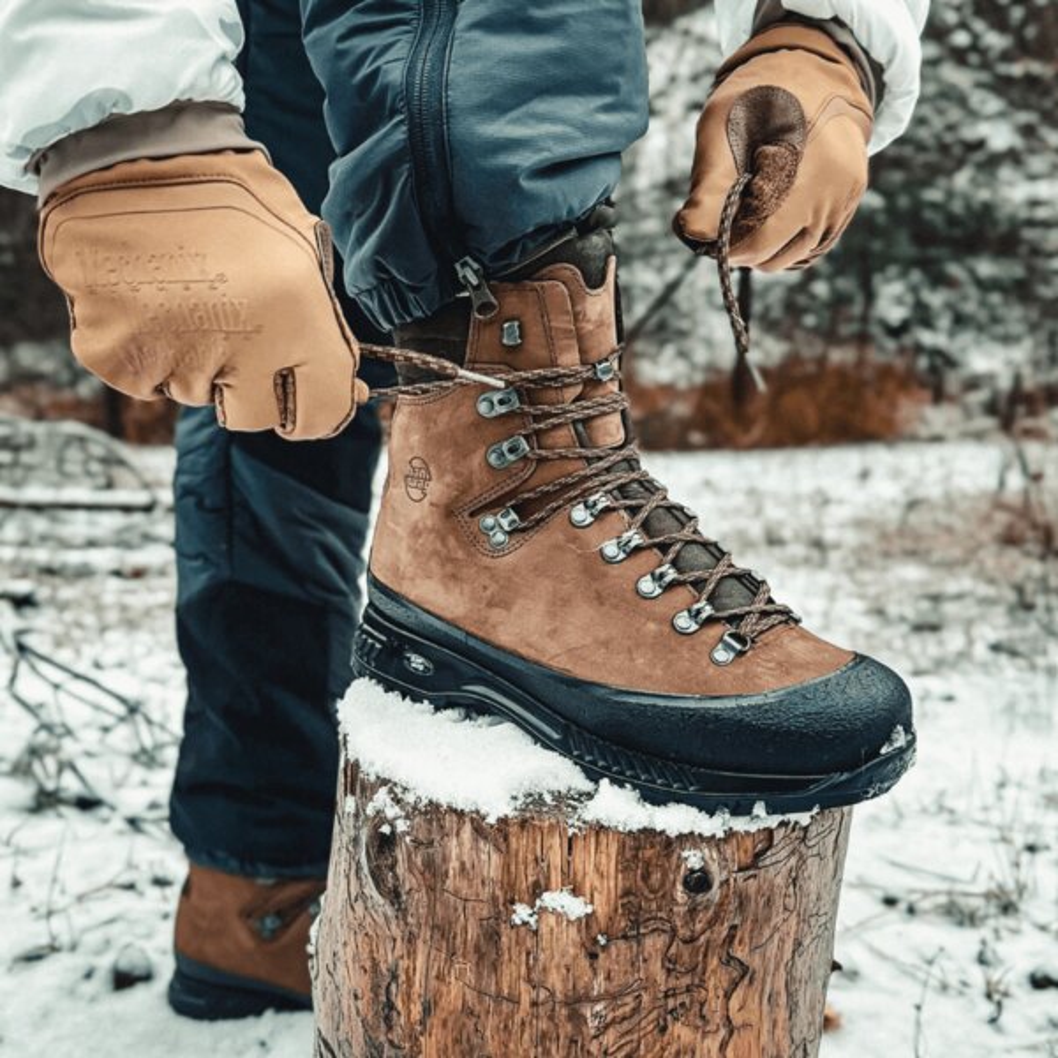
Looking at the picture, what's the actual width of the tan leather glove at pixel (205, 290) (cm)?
I'd say 12.8 centimeters.

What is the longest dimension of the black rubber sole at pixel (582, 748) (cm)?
It comes to about 29.0 centimeters.

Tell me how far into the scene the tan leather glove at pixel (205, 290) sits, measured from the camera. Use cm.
I'd say 79.5 centimeters.

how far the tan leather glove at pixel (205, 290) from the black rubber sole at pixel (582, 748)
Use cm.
approx 30.4 centimeters

